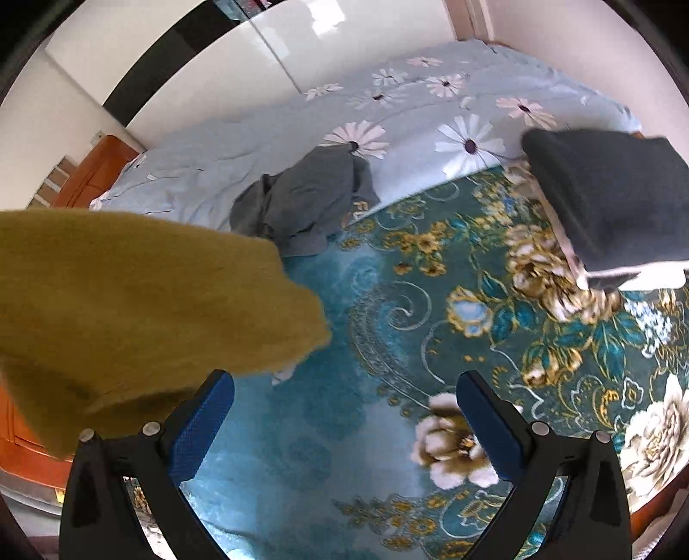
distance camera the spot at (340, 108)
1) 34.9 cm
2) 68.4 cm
2) 68.4 cm
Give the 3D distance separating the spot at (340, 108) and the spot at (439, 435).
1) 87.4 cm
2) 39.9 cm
1) 87.4 cm
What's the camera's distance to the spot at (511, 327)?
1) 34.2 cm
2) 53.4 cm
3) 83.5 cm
1) 34.2 cm
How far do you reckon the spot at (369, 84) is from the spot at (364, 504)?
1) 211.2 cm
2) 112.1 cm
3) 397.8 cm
2) 112.1 cm
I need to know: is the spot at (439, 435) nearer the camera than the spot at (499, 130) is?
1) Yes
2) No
1) Yes
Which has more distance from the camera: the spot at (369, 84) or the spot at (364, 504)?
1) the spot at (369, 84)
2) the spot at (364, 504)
1) the spot at (369, 84)
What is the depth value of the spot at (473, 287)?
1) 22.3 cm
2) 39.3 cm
2) 39.3 cm
